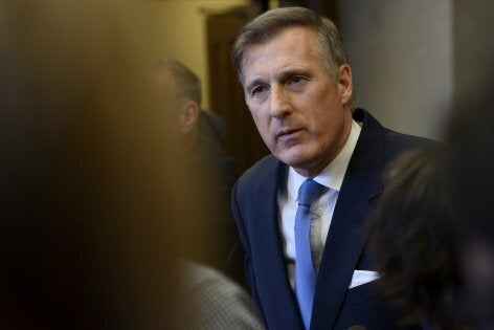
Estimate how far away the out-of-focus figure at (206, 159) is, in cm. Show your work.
Opposite edges: (174, 58), (244, 285)
Physical size ≈ 39.0 cm
Size in the image = √((244 - 174)² + (285 - 58)²) = 238 px
Focal length ≈ 1950 px
Depth = focal length · physical size / size in the image = 1950 · 39.0 / 238 = 319.5 cm
